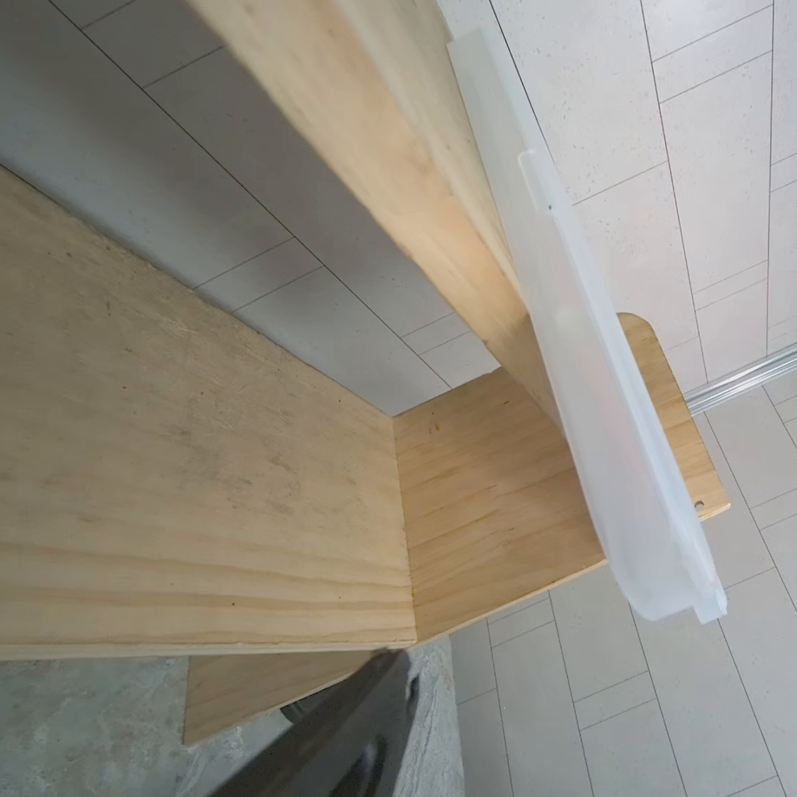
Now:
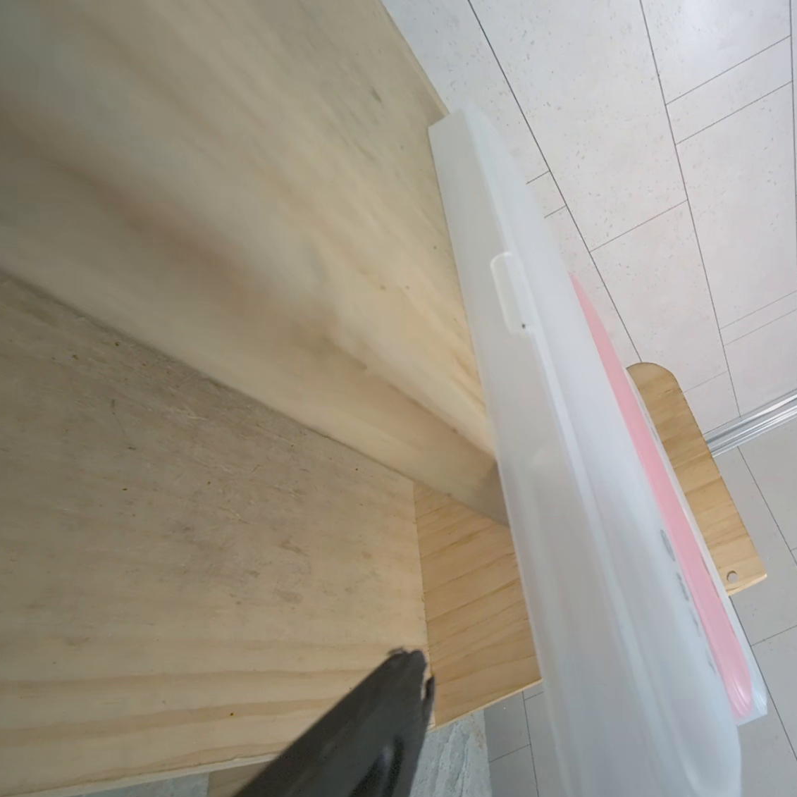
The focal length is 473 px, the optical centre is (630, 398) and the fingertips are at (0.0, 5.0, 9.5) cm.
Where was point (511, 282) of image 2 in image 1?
[537, 173]
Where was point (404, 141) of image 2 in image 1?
[435, 47]
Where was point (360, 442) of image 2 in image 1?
[433, 270]
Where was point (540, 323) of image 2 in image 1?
[561, 210]
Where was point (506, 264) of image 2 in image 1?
[531, 159]
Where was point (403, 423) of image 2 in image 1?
[468, 255]
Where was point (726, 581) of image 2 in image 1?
[695, 507]
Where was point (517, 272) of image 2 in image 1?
[541, 166]
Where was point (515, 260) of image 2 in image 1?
[538, 156]
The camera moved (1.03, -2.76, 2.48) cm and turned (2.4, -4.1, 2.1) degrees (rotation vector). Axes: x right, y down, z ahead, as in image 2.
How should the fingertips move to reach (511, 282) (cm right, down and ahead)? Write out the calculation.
Same point in image 1: (537, 173)
Lens distortion: small, but non-square pixels can throw off triangulation
Depth by eye ≈ 12.5 cm
Right of the camera ≈ -3.1 cm
Down from the camera ≈ -2.9 cm
From the fingertips = (right, down, depth) − fingertips = (-3.1, -2.9, 12.5) − (0.0, 5.0, 9.5) = (-3.1, -7.9, 3.0) cm
Between the fingers? no
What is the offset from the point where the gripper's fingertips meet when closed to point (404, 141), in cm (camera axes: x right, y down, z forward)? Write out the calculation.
Same point in image 1: (435, 47)
Lens distortion: small
Corrected for the turn = (435, 47) rotated by (-2.4, 4.1, -2.1) degrees = (467, 92)
Disparity in x = 467 − 404 = 63 px
Pixels from centre = 467 − 630 = -163 px
Depth = (focal length × move right − pixels from centre × move ahead) ÷ disparity = (473 × 1.03 − (-163) × 2.48) ÷ 63 = (487.19 − (-404.24)) ÷ 63 = 891.43 ÷ 63 = 14.1 cm
Right of the camera ≈ -6.7 cm
Down from the camera ≈ -7.2 cm
From the fingertips = (right, down, depth) − fingertips = (-6.7, -7.2, 14.1) − (0.0, 5.0, 9.5) = (-6.7, -12.2, 4.6) cm
Between the fingers? no
